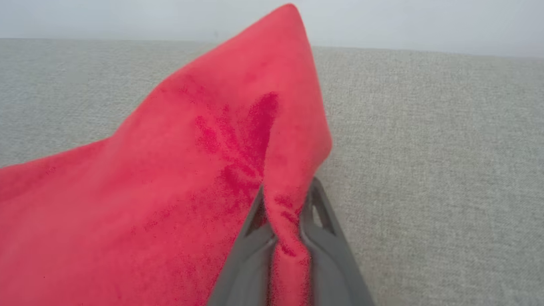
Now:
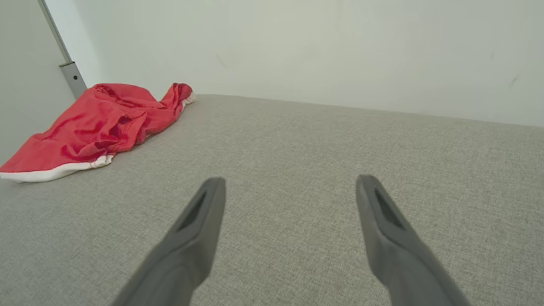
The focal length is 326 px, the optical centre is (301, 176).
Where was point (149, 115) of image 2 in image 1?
out of view
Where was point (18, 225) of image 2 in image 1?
out of view
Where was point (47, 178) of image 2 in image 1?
out of view
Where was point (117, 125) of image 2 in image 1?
out of view
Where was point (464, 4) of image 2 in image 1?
out of view
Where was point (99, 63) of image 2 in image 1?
out of view
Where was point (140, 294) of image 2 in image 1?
on the gripper
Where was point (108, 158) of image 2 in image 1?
out of view
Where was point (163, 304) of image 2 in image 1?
on the gripper
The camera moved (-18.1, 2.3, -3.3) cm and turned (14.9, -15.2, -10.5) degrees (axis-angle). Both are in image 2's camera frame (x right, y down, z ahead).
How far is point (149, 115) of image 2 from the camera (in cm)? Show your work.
In image 1: out of view, so can't triangulate
Estimated depth ≈ 44.8 cm
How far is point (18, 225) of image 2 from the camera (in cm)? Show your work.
In image 1: out of view, so can't triangulate
Estimated depth ≈ 31.6 cm
